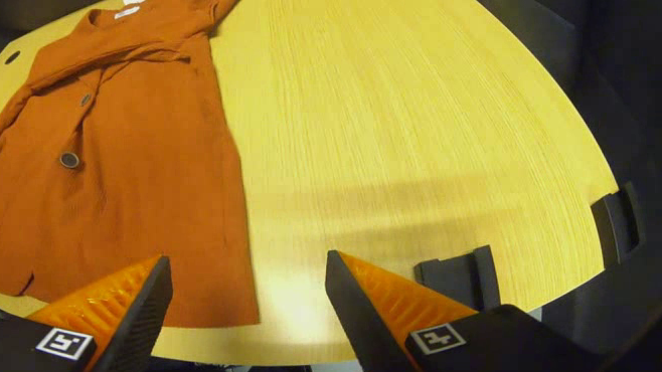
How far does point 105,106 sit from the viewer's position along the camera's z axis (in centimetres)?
32.3

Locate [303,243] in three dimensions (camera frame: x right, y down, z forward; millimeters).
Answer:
(-19, 50, 242)

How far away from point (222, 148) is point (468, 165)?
0.221 meters

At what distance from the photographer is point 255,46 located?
36.2cm

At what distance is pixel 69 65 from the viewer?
13.74 inches

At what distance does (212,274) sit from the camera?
22.8 cm

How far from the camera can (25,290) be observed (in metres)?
0.200

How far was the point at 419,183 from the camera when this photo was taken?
0.259 metres

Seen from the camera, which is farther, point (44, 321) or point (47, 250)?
point (47, 250)

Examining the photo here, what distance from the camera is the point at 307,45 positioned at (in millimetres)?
354

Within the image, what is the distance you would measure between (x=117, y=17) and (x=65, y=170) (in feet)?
1.357

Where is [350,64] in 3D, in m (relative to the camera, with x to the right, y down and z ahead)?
(0.026, -0.147, 0.330)

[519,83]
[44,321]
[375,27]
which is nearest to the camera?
[44,321]

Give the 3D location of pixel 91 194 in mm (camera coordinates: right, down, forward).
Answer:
(-233, 20, 257)

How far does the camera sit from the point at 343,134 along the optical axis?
0.287 m

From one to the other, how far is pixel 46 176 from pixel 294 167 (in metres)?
0.289

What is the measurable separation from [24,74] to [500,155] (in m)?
0.814

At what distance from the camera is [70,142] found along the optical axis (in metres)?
0.287

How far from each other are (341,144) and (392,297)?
0.185 m

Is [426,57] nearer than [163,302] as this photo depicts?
No

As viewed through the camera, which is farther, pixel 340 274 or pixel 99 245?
pixel 99 245

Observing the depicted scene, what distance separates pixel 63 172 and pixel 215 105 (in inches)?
7.81

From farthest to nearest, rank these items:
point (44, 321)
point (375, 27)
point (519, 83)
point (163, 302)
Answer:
point (375, 27), point (519, 83), point (163, 302), point (44, 321)
